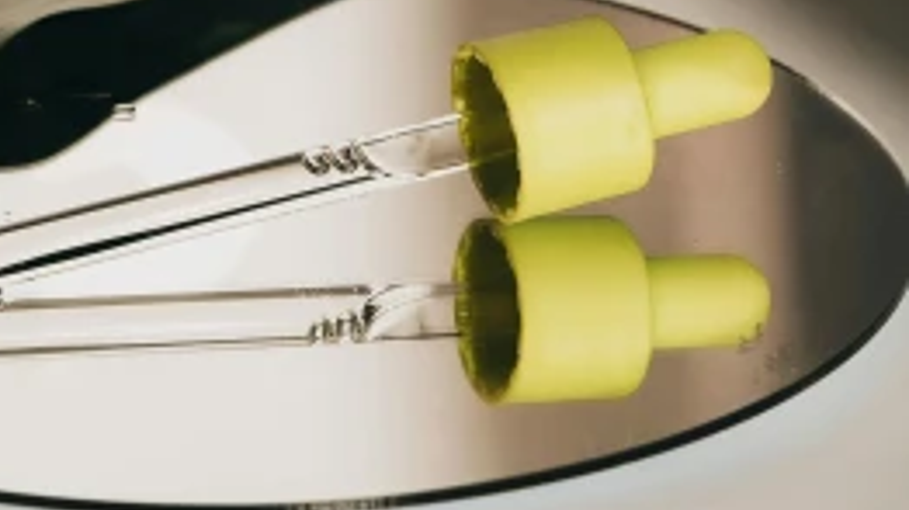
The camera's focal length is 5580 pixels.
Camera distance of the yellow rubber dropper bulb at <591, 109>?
27.6 inches
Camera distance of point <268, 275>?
27.6 inches
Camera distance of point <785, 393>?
26.5 inches
